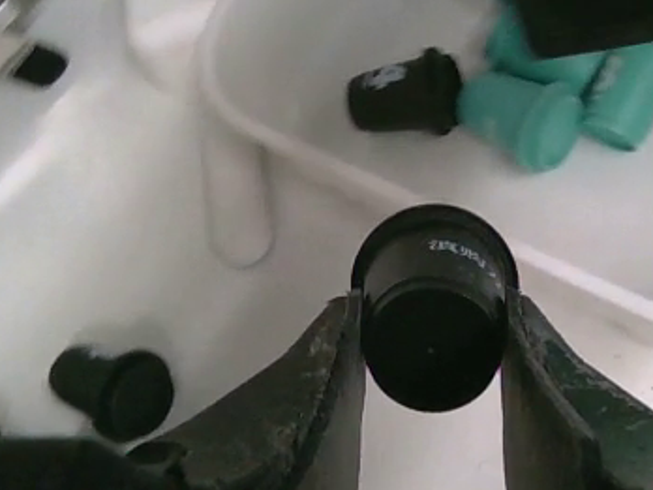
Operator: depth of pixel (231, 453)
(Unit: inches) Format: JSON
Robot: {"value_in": 3.2}
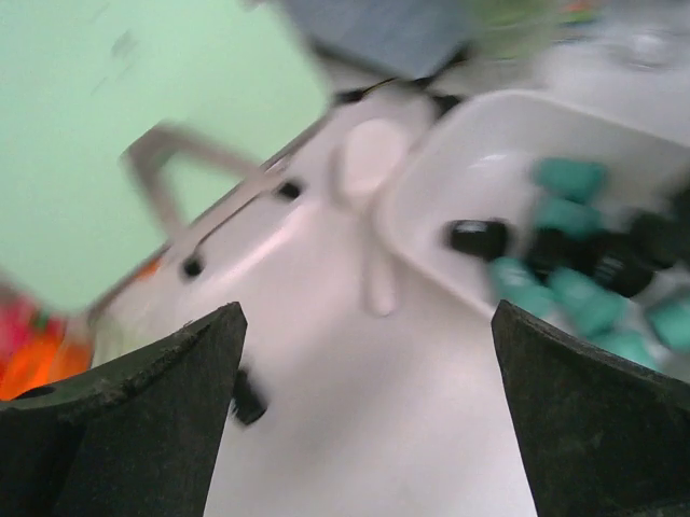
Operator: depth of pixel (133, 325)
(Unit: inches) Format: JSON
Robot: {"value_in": 17.4}
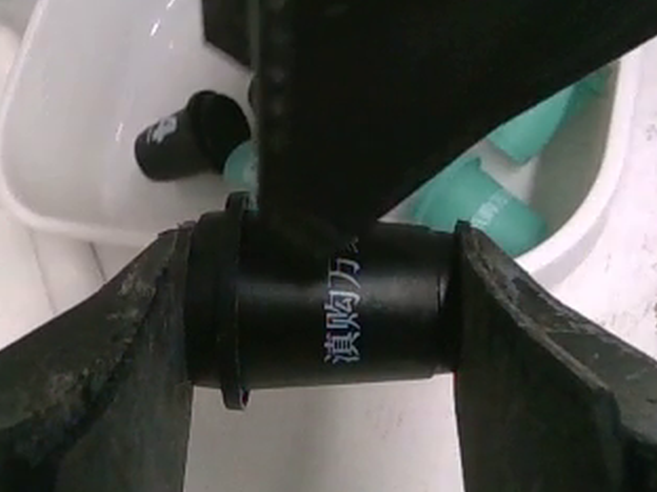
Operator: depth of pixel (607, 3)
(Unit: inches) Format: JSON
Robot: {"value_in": 3.7}
